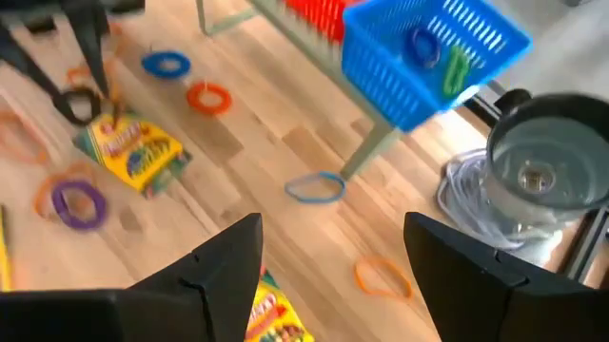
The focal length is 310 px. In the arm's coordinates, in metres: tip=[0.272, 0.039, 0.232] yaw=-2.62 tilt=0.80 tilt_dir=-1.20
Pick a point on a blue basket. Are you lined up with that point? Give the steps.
Blue basket: at (401, 85)
Where the gripper would land, going straight down: (282, 281)
Gap right in the picture ≈ 0.072 m
Gap up in the picture ≈ 0.131 m
Picture right, in the arm's axes = (cos(yaw), sin(yaw)) = (cos(-2.62), sin(-2.62)) = (-0.867, -0.498)
Picture up, in the arm's axes = (-sin(yaw), cos(yaw)) = (0.498, -0.867)
Move = gap right × picture right + gap up × picture up = 0.072 × (-0.867, -0.498) + 0.131 × (0.498, -0.867) = (0.003, -0.149) m
Goal = tip + move = (0.272, 0.039) + (0.003, -0.149) = (0.275, -0.110) m
Length of the move = √(0.003² + (-0.149)²) = 0.149 m
Lined up (within 0.02 m)? 0.149 ≥ 0.02, so no
